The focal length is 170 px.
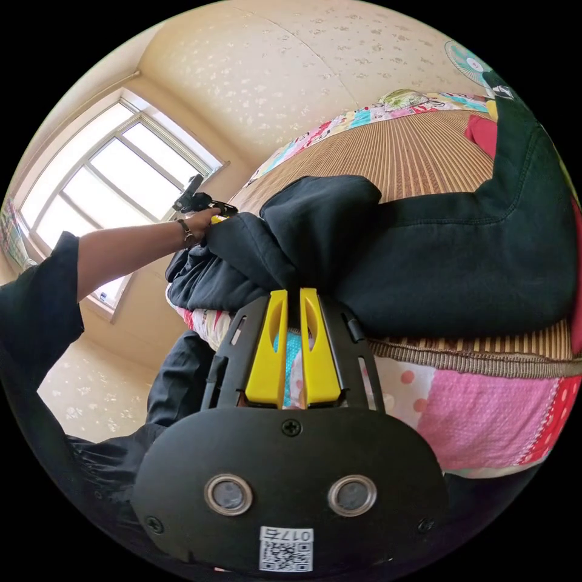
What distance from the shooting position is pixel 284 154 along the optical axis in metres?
1.002

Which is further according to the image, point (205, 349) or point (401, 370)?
point (205, 349)

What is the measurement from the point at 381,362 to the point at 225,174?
2066 millimetres

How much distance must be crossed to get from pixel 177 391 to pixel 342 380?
0.379 metres

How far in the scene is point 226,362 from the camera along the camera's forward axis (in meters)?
0.072

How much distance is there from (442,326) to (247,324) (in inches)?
4.80

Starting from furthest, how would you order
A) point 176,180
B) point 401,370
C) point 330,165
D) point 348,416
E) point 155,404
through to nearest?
point 176,180 > point 330,165 > point 155,404 > point 401,370 > point 348,416

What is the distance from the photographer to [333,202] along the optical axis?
0.491 ft

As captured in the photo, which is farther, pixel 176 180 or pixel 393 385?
pixel 176 180

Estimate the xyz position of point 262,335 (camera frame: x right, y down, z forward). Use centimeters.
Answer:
(-1.5, 1.9, 8.5)

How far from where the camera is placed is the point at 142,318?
111.5cm

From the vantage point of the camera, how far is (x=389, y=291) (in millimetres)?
116

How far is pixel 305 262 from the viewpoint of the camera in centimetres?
15.5

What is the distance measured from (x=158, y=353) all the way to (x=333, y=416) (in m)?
1.752

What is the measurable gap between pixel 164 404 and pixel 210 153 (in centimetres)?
212.6

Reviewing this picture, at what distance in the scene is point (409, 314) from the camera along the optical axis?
3.94 inches

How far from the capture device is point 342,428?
43 millimetres

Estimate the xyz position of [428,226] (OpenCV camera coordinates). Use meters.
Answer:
(0.121, -0.063, 0.115)

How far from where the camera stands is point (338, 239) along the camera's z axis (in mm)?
150

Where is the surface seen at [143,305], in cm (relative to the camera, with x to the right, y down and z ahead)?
(-125.7, 7.1, 111.4)

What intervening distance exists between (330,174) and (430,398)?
0.436m

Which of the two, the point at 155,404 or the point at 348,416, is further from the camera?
the point at 155,404

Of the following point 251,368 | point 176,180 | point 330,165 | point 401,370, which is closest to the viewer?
point 251,368
